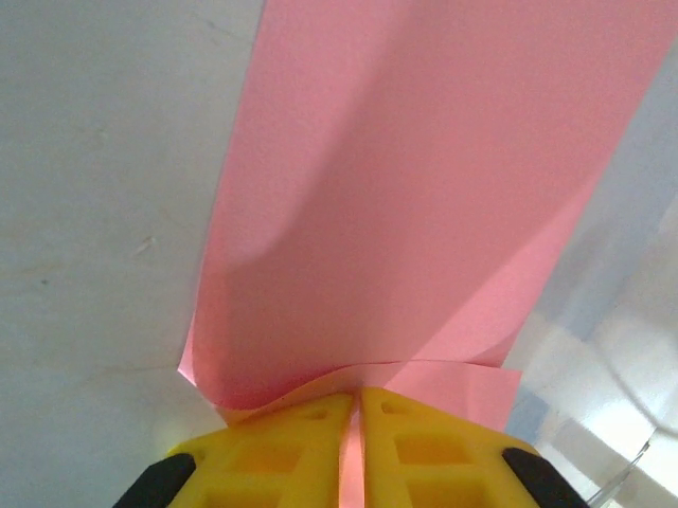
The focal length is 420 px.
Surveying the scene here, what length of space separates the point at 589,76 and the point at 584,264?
6.6 cm

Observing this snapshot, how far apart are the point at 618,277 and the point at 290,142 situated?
15.6 cm

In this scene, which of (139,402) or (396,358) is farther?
(396,358)

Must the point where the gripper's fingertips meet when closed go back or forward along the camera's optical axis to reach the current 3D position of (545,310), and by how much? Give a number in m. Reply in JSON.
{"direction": "forward", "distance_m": 0.039}

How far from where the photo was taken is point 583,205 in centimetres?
11.4

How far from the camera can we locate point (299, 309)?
7.1 centimetres

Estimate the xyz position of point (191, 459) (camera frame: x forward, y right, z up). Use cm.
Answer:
(6.2, -2.2, -3.1)

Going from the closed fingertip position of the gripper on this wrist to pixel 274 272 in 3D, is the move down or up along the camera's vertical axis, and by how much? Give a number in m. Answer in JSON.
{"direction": "up", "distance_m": 0.032}

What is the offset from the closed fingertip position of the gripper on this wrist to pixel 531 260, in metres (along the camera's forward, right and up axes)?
(0.018, 0.050, 0.033)

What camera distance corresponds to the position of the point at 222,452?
64 mm

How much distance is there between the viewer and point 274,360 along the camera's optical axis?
73 mm

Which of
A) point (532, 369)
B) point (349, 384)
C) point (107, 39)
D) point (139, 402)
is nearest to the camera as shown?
point (107, 39)

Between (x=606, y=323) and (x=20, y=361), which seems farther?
(x=606, y=323)

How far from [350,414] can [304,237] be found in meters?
0.04

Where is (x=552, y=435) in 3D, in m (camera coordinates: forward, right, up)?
(0.216, 0.112, -0.096)

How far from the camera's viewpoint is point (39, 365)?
0.05m

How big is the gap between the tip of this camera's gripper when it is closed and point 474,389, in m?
0.05

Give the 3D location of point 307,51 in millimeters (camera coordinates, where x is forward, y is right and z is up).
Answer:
(52, -4, 25)

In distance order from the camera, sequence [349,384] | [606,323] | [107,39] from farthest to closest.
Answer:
[606,323], [349,384], [107,39]

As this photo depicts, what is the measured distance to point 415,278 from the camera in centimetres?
8.6

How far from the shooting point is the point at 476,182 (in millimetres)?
83

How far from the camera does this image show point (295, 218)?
0.06 metres

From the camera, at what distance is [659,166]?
5.25 inches

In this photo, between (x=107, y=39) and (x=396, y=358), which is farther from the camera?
(x=396, y=358)

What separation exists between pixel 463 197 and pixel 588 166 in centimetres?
4.7

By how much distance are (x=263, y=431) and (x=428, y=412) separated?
0.098 ft

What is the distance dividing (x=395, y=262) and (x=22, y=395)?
0.196ft
